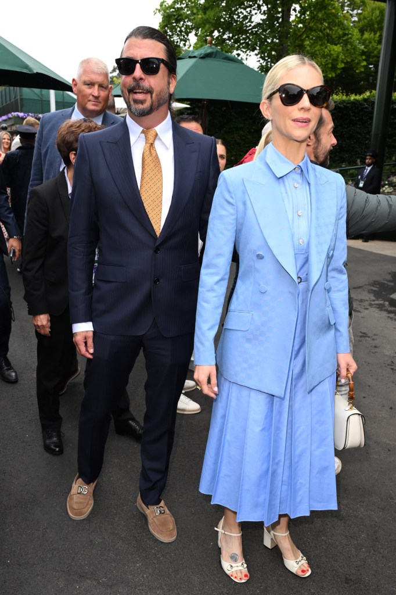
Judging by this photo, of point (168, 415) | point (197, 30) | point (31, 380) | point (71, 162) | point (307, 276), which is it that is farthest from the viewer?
point (197, 30)

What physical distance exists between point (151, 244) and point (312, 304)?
0.80m

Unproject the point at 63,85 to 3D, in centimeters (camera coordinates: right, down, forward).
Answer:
(-195, -307, 780)

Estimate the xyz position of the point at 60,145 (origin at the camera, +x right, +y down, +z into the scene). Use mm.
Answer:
(-850, -936, 3309)

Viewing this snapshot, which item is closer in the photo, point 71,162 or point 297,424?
point 297,424

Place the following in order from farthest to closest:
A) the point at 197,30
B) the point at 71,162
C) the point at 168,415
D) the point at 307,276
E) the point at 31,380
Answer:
the point at 197,30, the point at 31,380, the point at 71,162, the point at 168,415, the point at 307,276

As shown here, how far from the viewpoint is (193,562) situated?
2.67 m

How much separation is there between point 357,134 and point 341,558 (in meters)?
19.7

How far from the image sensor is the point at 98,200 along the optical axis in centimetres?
253

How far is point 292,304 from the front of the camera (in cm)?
226

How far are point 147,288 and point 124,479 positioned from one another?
1431mm

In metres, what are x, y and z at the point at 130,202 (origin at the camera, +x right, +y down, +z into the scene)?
(-0.31, -0.44, 2.48)

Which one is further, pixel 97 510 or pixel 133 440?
pixel 133 440

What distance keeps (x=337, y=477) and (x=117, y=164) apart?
2427 mm

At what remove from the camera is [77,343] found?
2.65 metres

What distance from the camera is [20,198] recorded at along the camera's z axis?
25.1 ft

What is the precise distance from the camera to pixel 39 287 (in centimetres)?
345

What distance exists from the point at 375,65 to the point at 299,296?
4505cm

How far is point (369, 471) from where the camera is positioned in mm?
3580

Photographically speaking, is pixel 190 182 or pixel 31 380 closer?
pixel 190 182

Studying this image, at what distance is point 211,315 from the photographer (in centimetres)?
230

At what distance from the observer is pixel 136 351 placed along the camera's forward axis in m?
2.77

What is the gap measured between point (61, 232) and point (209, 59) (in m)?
6.12
